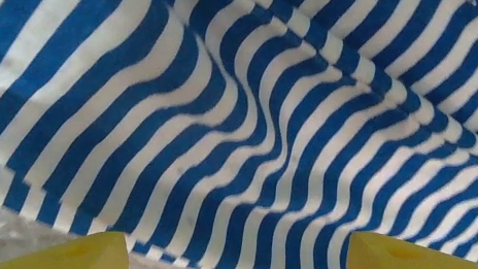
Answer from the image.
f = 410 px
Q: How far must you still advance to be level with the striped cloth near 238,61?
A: About 2.4 cm, forward only.
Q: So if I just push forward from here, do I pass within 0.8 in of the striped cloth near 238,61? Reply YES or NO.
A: NO.
